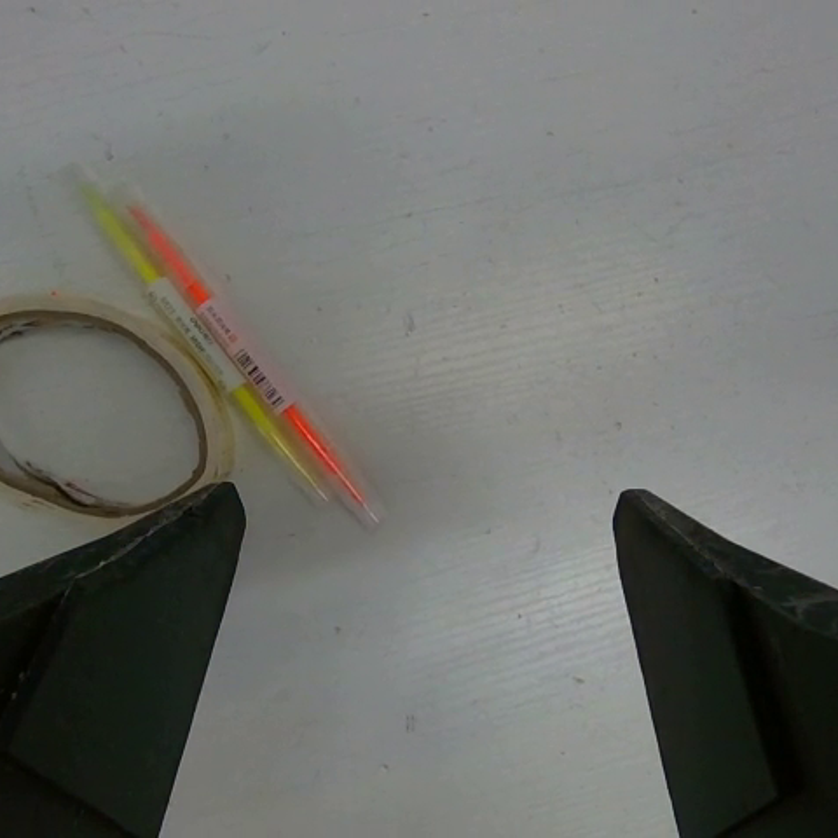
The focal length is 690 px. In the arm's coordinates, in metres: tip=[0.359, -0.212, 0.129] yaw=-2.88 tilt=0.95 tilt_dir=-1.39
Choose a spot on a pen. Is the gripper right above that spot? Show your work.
Pen: at (161, 292)
Where the gripper would land: (406, 487)
Offset right in the picture ≈ -0.090 m
Offset up in the picture ≈ 0.071 m
Picture right, in the arm's axes = (cos(yaw), sin(yaw)) = (cos(-2.88), sin(-2.88)) = (-0.966, -0.259)
Picture up, in the arm's axes = (-sin(yaw), cos(yaw)) = (0.259, -0.966)
Move = offset right × picture right + offset up × picture up = -0.090 × (-0.966, -0.259) + 0.071 × (0.259, -0.966) = (0.105, -0.045) m
Goal = tip + move = (0.359, -0.212) + (0.105, -0.045) = (0.464, -0.257) m
Length of the move = √(0.105² + (-0.045)²) = 0.114 m
Lined up (within 0.02 m)? 0.114 ≥ 0.02, so no
